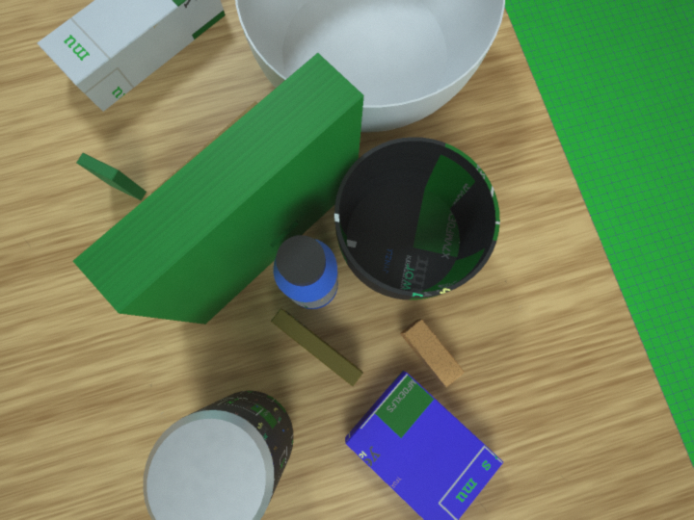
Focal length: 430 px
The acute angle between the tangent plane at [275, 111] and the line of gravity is 90 degrees.
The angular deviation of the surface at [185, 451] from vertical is 90 degrees.
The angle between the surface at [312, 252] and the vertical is 90 degrees.
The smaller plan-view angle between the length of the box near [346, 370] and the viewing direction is 56 degrees.
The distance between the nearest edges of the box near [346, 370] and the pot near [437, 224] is 55mm.
